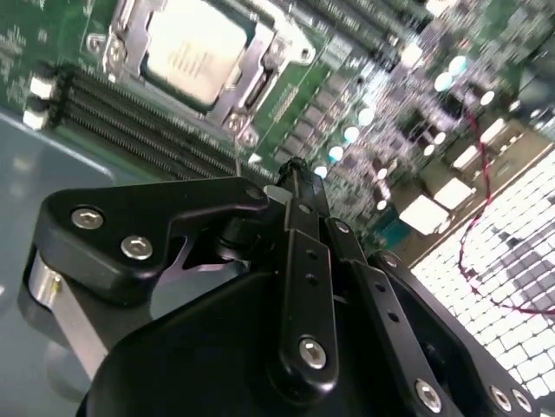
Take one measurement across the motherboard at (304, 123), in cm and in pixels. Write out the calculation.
Physical span ≈ 26.0 cm
Edge pixels: (25, 123), (506, 123)
Apparent span = 506 − 25 = 481 px
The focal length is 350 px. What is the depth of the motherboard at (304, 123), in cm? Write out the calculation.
Depth = focal length × physical span ÷ apparent span = 350 × 26.0 ÷ 481 = 18.9 cm
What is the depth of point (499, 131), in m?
0.180
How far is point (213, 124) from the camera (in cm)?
19.8
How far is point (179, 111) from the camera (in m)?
0.196
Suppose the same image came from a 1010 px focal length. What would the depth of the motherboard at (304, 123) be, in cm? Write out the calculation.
Depth = focal length × physical span ÷ apparent span = 1010 × 26.0 ÷ 481 = 54.6 cm
